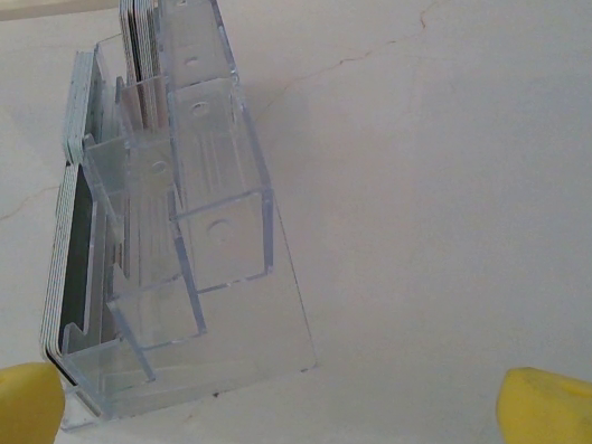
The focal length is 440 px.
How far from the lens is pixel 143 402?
155 mm

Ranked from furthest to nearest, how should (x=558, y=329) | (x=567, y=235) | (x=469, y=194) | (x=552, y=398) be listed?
(x=469, y=194) → (x=567, y=235) → (x=558, y=329) → (x=552, y=398)

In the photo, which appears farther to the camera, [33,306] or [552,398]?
[33,306]

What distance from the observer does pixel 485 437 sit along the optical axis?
0.14 metres

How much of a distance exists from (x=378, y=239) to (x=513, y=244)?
0.05m

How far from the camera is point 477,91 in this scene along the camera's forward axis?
24.8 centimetres

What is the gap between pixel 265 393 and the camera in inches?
6.26

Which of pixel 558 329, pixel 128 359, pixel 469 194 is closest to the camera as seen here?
pixel 128 359

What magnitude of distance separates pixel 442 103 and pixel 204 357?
184mm

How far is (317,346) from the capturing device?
0.17 m

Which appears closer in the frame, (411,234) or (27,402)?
(27,402)

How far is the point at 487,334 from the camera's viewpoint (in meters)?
0.16

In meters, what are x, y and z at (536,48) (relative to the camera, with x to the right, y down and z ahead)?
(0.140, -0.101, 0.264)

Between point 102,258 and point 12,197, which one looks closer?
point 102,258

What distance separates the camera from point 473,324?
6.48 inches

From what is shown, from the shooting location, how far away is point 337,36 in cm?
30.8

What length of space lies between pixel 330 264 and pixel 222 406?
0.07 meters

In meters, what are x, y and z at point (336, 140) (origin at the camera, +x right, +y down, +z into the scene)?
(0.021, -0.044, 0.240)

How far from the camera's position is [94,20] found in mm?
389

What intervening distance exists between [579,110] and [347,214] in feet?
0.43

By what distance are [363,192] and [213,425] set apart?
12.2 cm

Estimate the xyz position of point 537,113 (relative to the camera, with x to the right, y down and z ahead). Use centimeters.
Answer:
(12.3, -5.5, 23.0)

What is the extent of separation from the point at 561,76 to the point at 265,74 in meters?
0.17
